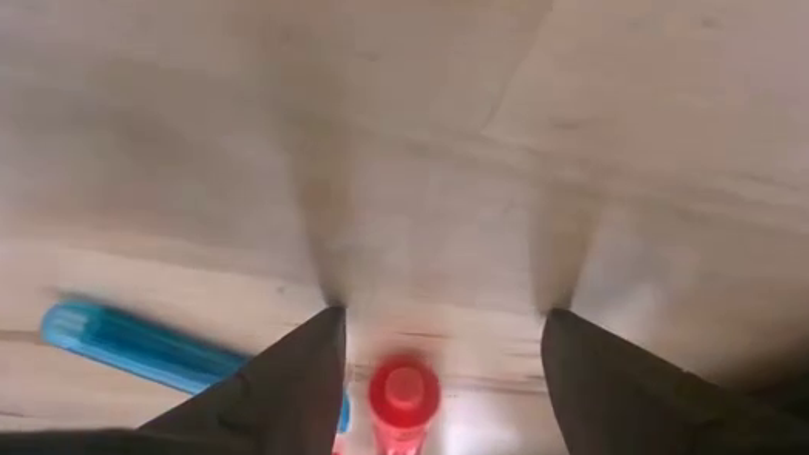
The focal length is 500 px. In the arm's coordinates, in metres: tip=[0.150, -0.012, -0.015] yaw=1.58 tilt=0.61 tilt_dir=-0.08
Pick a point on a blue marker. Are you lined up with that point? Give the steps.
Blue marker: pixel (142, 346)
Spot straight below the gripper: (448, 328)
Error right in the picture ≈ -0.069 m
Error up in the picture ≈ -0.006 m
Picture right, in the arm's axes = (cos(yaw), sin(yaw)) = (cos(1.58), sin(1.58)) = (-0.009, 1.000)
Picture up, in the arm's axes = (-sin(yaw), cos(yaw)) = (-1.000, -0.009)
Move = error right · picture right + error up · picture up = -0.069 · (-0.009, 1.000) + (-0.006) · (-1.000, -0.009) = (0.007, -0.069) m
Goal = tip + move = (0.150, -0.012) + (0.007, -0.069) = (0.157, -0.081) m
Distance to move = √(0.007² + (-0.069)²) = 0.069 m
Lined up (within 0.02 m)? 0.069 ≥ 0.02, so no
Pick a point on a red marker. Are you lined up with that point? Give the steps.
Red marker: pixel (402, 424)
Spot straight below the gripper: (448, 328)
Error right in the picture ≈ -0.009 m
Error up in the picture ≈ -0.025 m
Picture right, in the arm's axes = (cos(yaw), sin(yaw)) = (cos(1.58), sin(1.58)) = (-0.009, 1.000)
Picture up, in the arm's axes = (-sin(yaw), cos(yaw)) = (-1.000, -0.009)
Move = error right · picture right + error up · picture up = -0.009 · (-0.009, 1.000) + (-0.025) · (-1.000, -0.009) = (0.025, -0.009) m
Goal = tip + move = (0.150, -0.012) + (0.025, -0.009) = (0.175, -0.021) m
Distance to move = √(0.025² + (-0.009)²) = 0.027 m
Lined up (within 0.02 m)? 0.027 ≥ 0.02, so no
